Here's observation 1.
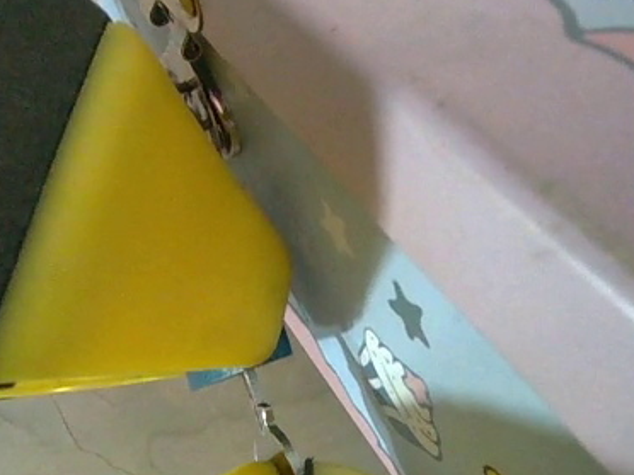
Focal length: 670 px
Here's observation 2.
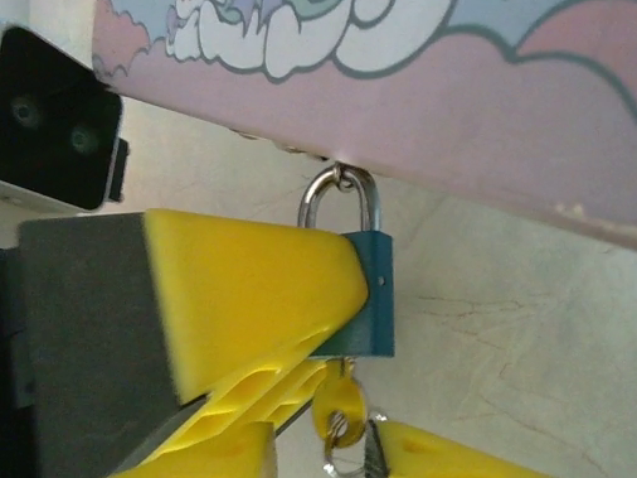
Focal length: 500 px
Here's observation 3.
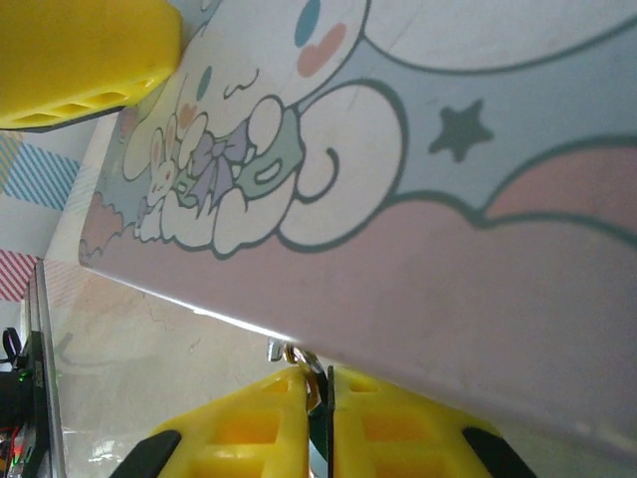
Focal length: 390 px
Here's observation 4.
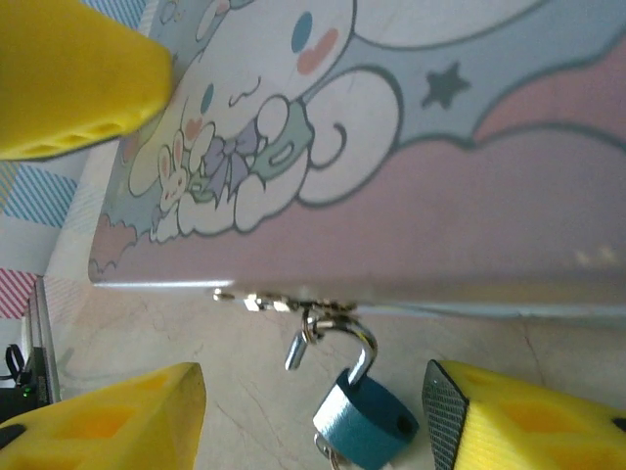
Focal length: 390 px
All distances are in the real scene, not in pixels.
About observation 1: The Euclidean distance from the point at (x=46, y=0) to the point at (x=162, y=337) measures 3.3 centimeters.
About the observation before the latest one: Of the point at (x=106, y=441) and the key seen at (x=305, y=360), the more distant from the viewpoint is the point at (x=106, y=441).
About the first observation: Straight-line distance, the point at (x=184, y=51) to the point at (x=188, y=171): 3.3 centimeters.
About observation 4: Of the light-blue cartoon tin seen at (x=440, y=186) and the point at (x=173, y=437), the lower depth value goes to the light-blue cartoon tin seen at (x=440, y=186).
